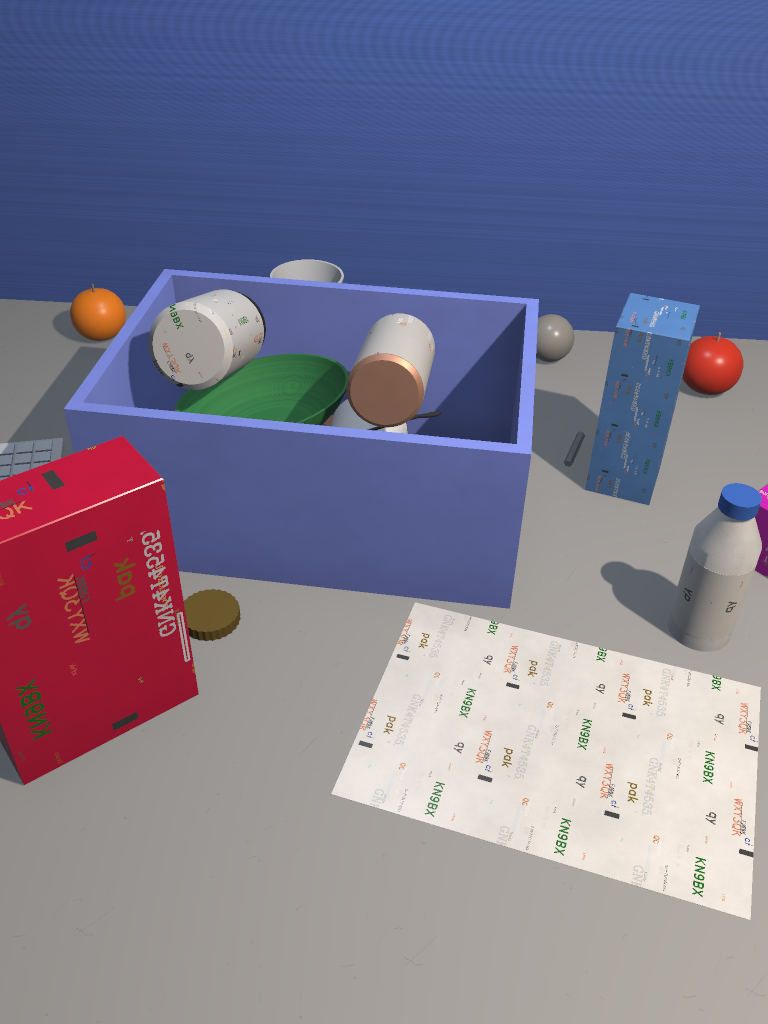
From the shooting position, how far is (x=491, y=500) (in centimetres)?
78.9

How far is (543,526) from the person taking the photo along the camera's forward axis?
950 millimetres

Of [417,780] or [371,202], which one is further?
[371,202]

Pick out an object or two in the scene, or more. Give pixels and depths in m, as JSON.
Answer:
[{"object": "can", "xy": [391, 371], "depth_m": 0.805}]

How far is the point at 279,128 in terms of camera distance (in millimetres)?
1394

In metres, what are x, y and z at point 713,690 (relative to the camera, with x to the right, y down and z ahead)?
(0.269, 0.146, 0.794)

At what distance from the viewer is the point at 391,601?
868mm

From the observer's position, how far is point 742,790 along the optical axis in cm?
72.1

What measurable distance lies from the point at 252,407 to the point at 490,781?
43.6 centimetres

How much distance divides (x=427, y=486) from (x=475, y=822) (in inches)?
10.32

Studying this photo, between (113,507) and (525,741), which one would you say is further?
(525,741)

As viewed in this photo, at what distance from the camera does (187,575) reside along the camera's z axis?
35.02 inches

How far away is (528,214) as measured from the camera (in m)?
1.44

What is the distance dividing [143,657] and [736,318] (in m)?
1.16

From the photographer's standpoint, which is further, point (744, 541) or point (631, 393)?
point (631, 393)

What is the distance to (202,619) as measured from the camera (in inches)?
32.74

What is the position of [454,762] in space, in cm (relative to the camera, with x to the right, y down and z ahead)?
(5.3, 19.0, 73.6)

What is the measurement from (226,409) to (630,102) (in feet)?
2.54
